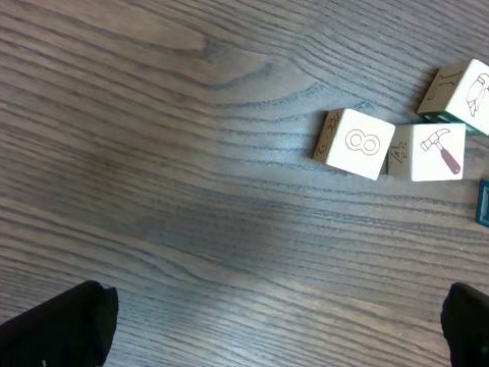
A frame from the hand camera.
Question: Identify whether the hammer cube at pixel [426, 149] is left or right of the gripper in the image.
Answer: right

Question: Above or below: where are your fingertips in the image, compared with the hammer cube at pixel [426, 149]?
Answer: below

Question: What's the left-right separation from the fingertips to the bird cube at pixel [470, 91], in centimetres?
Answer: 10.7 cm right

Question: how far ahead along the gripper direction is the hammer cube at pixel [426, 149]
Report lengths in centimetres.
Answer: 9.3 cm

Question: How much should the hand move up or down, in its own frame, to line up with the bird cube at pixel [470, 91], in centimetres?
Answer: 4.0 cm up

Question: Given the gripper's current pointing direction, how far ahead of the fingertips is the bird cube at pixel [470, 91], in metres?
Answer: 0.105 m

